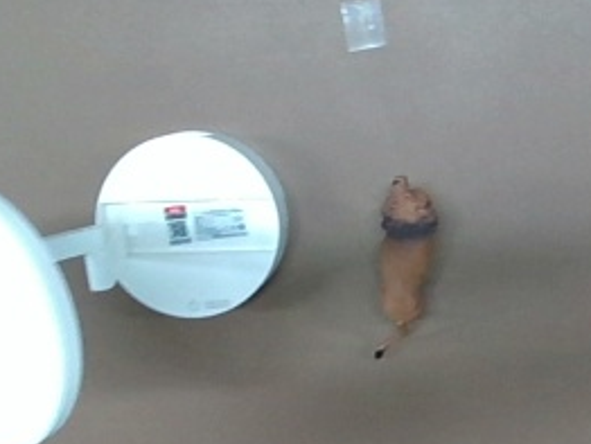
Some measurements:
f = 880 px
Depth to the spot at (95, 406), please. It's roughly 62.8 cm from the lens.
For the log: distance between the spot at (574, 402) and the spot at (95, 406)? Just about 33.4 cm.
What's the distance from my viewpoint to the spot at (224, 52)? 57.3 cm or so.
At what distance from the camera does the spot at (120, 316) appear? The depth is 61.3 cm.
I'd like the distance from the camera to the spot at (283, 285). Approximately 59.0 cm.
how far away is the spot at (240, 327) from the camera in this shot The depth is 59.9 cm.
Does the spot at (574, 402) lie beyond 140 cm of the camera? No
